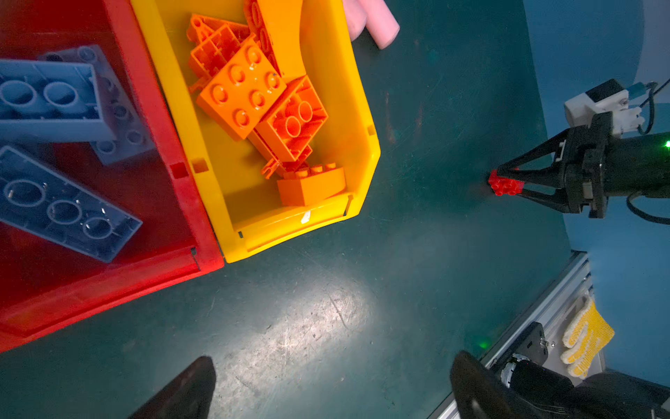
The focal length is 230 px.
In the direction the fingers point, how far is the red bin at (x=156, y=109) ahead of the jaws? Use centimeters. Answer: 6.1
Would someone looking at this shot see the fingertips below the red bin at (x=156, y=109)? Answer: yes
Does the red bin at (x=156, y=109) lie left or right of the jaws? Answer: left
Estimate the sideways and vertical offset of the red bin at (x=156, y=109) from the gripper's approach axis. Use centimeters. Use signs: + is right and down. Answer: (-8.1, -8.4)
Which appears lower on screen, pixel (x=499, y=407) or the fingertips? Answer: pixel (x=499, y=407)
